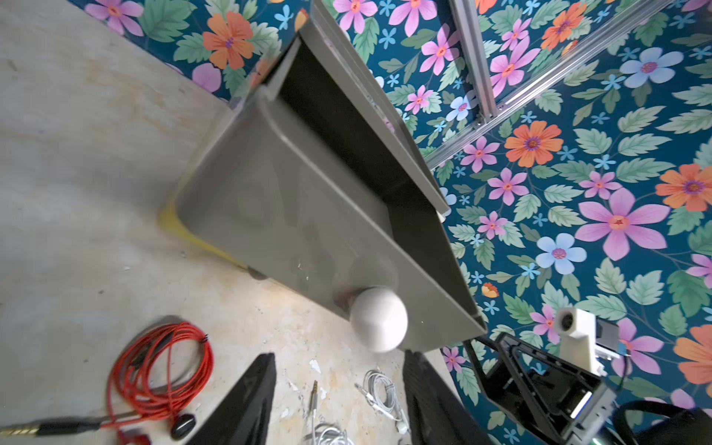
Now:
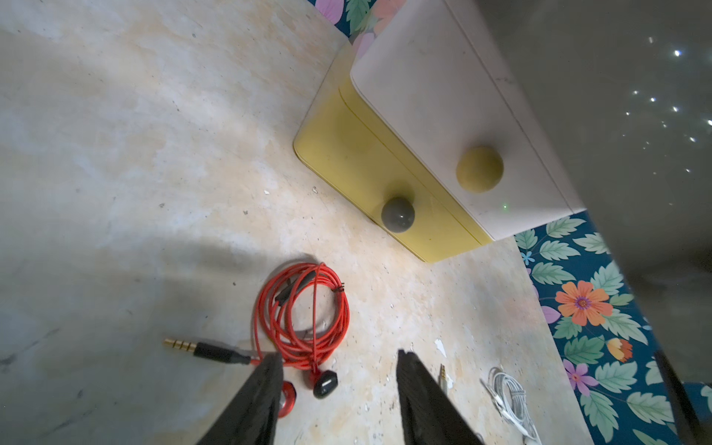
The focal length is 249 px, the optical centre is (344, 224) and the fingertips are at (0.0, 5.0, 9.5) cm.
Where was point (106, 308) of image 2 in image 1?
out of view
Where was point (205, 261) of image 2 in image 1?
[52, 347]
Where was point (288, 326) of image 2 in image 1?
[144, 386]
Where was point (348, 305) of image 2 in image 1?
[212, 352]
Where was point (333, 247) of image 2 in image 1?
[201, 303]
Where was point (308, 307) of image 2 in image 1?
[170, 363]
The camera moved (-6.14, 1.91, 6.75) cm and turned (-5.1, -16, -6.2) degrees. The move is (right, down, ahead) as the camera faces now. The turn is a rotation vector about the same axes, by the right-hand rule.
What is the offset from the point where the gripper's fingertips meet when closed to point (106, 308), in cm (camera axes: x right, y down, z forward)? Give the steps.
Match in image 1: out of view, so can't triangulate
Estimated depth: about 10.5 cm
Right of the camera: about -10.1 cm
Down from the camera: about 3.3 cm
Offset = (right, down, depth) - fingertips = (-10.1, 3.3, 10.5) - (0.0, 5.0, 9.5) = (-10.1, -1.7, 1.0) cm
Between the fingers? no
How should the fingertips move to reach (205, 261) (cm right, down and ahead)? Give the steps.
Match in image 1: (52, 347)
Lens distortion: small, but non-square pixels can throw off triangulation
Estimated depth: about 13.7 cm
Right of the camera = (x - centre x) * depth / focal length = (205 - 344) * 13.7 / 249 = -7.6 cm
Down from the camera = (y - centre y) * depth / focal length = (261 - 224) * 13.7 / 249 = 2.0 cm
Offset = (right, down, depth) - fingertips = (-7.6, 2.0, 13.7) - (0.0, 5.0, 9.5) = (-7.6, -3.0, 4.2) cm
Between the fingers? no
